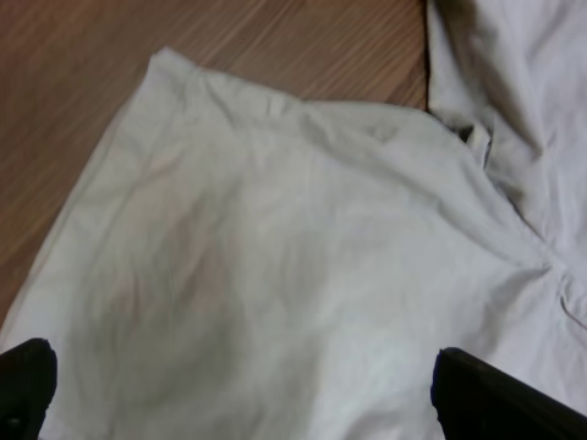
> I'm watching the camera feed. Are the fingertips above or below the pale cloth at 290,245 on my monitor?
below
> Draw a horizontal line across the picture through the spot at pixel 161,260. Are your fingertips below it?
yes
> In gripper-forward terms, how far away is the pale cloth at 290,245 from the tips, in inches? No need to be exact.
7 inches
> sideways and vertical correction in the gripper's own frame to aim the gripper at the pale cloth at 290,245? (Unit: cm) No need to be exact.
right by 3 centimetres / down by 6 centimetres
